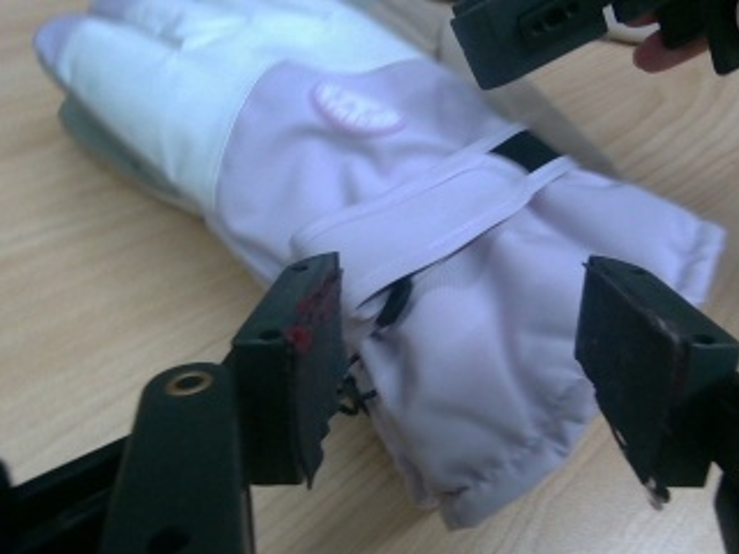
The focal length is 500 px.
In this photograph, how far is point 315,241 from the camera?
0.123 m

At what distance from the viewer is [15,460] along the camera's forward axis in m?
0.160

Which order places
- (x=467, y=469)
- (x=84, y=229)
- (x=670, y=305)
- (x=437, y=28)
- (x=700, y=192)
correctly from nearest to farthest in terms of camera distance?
(x=670, y=305), (x=467, y=469), (x=84, y=229), (x=700, y=192), (x=437, y=28)

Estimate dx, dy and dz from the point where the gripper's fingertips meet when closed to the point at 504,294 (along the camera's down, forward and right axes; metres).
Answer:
(-0.002, 0.015, 0.014)

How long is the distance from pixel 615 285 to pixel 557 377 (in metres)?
0.039

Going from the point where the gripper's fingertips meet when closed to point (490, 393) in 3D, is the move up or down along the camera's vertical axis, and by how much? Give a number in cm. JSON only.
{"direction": "down", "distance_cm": 2.1}

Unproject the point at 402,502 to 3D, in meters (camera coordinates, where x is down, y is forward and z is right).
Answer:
(0.071, 0.157, 0.011)

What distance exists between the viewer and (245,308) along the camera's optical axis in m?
0.196

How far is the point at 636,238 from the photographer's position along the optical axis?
0.132 m

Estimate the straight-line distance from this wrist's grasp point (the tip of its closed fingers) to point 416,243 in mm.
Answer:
22

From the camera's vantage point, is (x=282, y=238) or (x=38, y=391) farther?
(x=38, y=391)

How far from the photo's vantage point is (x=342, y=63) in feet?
0.582

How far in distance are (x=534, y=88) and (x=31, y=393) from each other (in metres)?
0.288

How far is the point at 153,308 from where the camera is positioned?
0.193m

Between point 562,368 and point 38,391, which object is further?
point 38,391

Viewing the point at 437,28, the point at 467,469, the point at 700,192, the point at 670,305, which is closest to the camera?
the point at 670,305

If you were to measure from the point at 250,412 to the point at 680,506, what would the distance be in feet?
0.528

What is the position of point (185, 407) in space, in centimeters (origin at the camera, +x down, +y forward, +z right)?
(1.6, 6.5, -2.3)

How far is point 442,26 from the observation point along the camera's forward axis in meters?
0.293

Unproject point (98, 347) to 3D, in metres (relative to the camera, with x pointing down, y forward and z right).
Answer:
(0.025, 0.183, -0.094)

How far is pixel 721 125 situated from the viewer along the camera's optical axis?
0.958 feet

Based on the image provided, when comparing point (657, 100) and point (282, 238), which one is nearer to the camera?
point (282, 238)

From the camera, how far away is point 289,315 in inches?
3.00

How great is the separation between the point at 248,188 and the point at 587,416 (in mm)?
110

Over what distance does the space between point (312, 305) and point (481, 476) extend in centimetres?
6.2

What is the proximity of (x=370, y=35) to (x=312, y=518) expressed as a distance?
0.556 ft

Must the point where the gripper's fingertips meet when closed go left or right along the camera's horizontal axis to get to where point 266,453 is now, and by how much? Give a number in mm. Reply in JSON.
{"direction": "left", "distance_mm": 36}
